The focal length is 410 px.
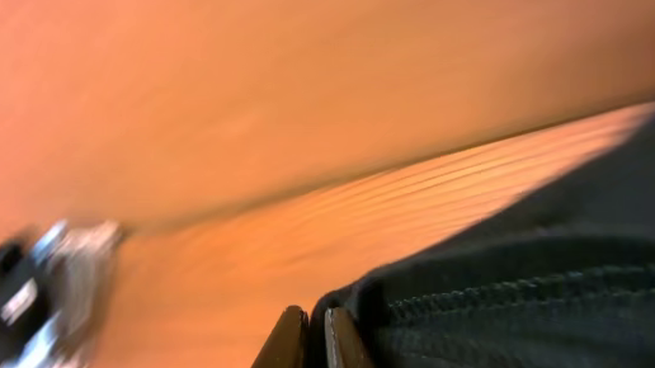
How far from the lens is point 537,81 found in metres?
0.301

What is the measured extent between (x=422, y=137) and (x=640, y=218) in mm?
230

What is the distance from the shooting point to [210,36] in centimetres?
29.3

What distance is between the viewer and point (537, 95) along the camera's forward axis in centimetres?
31.6

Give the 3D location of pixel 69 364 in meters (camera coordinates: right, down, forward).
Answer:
(-0.402, 0.282, 0.627)

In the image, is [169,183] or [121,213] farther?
[121,213]

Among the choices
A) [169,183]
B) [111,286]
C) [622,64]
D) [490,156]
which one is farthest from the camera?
[111,286]

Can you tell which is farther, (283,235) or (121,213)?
(121,213)

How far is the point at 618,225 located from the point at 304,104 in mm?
248

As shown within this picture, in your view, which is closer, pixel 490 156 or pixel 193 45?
pixel 193 45

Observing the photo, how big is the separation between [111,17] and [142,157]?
23.3 centimetres

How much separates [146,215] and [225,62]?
0.459m

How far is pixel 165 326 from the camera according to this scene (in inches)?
22.03

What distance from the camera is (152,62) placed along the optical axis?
32.6cm

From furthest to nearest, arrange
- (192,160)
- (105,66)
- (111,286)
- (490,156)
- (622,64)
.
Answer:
(111,286) → (192,160) → (490,156) → (105,66) → (622,64)

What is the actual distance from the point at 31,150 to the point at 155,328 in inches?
11.30

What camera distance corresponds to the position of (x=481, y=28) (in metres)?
0.263

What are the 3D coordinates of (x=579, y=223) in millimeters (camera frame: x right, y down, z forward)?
(108, 17, 179)

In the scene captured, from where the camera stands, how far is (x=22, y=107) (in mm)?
406

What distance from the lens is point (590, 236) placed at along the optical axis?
0.173 meters

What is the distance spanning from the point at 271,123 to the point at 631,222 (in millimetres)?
292

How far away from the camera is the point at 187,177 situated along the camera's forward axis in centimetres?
52.4

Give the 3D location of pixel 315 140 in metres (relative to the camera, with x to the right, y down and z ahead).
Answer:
(-0.013, -0.044, 0.412)
